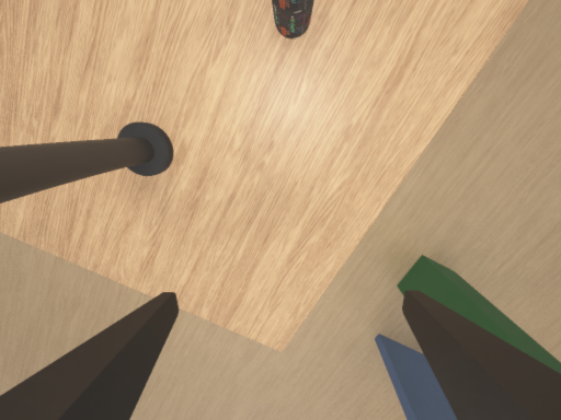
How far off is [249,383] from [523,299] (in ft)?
6.426

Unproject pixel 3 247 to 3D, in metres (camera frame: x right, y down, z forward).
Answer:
(-1.774, 0.242, 1.530)

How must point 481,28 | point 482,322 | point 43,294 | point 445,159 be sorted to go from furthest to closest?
point 43,294
point 445,159
point 482,322
point 481,28

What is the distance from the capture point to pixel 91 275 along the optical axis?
1.571m

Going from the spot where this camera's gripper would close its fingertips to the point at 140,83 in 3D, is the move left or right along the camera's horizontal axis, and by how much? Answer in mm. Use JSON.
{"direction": "left", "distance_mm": 230}

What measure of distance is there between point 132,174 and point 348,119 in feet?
1.299

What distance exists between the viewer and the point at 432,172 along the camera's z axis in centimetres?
127.6

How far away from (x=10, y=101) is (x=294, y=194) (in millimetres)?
508

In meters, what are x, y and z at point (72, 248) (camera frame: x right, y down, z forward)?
(-0.428, 0.080, 0.492)

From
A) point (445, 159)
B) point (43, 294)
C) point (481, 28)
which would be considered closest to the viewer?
point (481, 28)

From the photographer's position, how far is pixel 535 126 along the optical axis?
118.6 cm

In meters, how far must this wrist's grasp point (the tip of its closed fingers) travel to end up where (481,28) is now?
0.488

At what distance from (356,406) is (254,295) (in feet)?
6.649

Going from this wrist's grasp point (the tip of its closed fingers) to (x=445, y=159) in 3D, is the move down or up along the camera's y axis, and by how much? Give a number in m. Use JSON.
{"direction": "up", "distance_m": 0.302}

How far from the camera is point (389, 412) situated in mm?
1878

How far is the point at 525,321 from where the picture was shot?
155.5 centimetres

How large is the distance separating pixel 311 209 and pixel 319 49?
0.842ft

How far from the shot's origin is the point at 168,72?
0.381 meters

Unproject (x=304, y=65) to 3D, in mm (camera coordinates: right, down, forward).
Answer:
(37, -225, 370)

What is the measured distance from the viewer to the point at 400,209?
1.348 m

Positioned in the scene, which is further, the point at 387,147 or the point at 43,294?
the point at 43,294

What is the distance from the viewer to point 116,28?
36.5 centimetres

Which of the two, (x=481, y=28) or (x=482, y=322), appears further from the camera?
(x=482, y=322)

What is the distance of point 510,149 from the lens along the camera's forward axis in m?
1.224

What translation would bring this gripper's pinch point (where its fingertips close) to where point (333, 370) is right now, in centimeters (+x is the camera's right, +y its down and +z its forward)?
(38.8, 114.7, 166.5)

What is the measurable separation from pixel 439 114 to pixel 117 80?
52.5 centimetres

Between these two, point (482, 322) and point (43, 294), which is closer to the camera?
point (482, 322)
